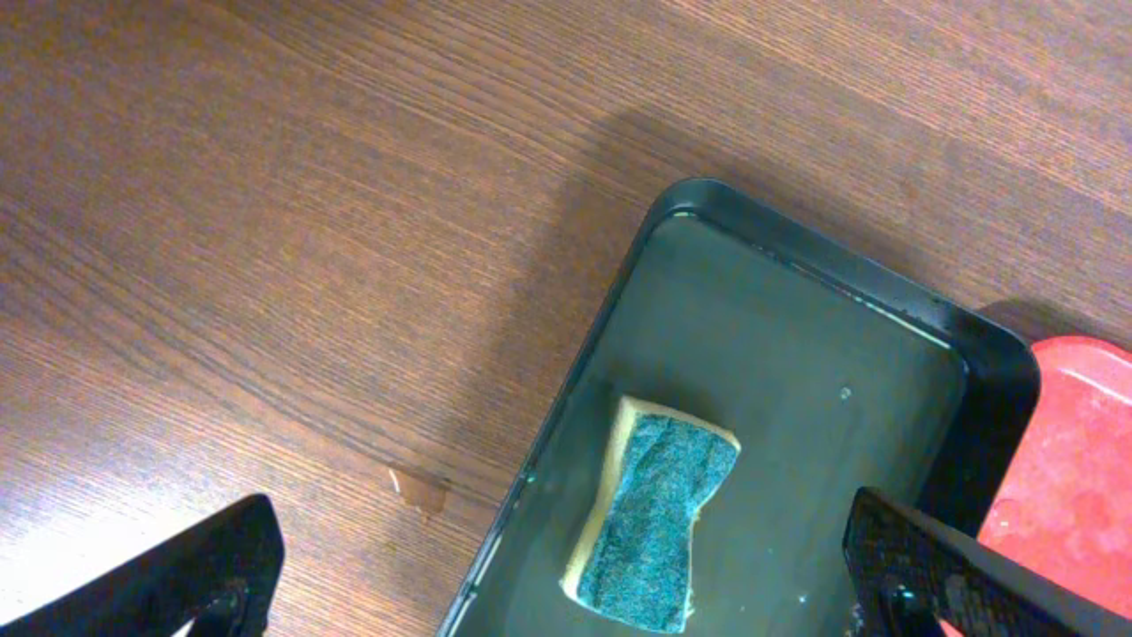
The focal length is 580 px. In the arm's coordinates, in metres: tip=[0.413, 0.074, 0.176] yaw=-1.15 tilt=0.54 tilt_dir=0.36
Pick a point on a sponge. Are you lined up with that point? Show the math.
Sponge: at (669, 452)
Spot straight below the gripper: (551, 421)
Offset right in the image ≈ 0.051 m
Offset up in the image ≈ -0.011 m
Image right, in the arm's axes = (cos(yaw), sin(yaw)) = (cos(-1.15), sin(-1.15)) = (0.408, -0.913)
Image up, in the arm's axes = (-sin(yaw), cos(yaw)) = (0.913, 0.408)
Move = offset right × image right + offset up × image up = 0.051 × (0.408, -0.913) + (-0.011) × (0.913, 0.408) = (0.011, -0.051) m
Target = tip + move = (0.413, 0.074) + (0.011, -0.051) = (0.424, 0.023) m
Length of the move = √(0.011² + (-0.051)²) = 0.052 m
Lined up (within 0.02 m)? 0.052 ≥ 0.02, so no
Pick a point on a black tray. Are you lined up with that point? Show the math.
Black tray: at (761, 330)
Spot straight below the gripper: (551, 421)
Offset right in the image ≈ 0.103 m
Offset up in the image ≈ 0.044 m
Image right, in the arm's axes = (cos(yaw), sin(yaw)) = (cos(-1.15), sin(-1.15)) = (0.408, -0.913)
Image up, in the arm's axes = (-sin(yaw), cos(yaw)) = (0.913, 0.408)
Move = offset right × image right + offset up × image up = 0.103 × (0.408, -0.913) + 0.044 × (0.913, 0.408) = (0.082, -0.076) m
Target = tip + move = (0.413, 0.074) + (0.082, -0.076) = (0.495, -0.002) m
Length of the move = √(0.082² + (-0.076)²) = 0.112 m
Lined up (within 0.02 m)? 0.112 ≥ 0.02, so no
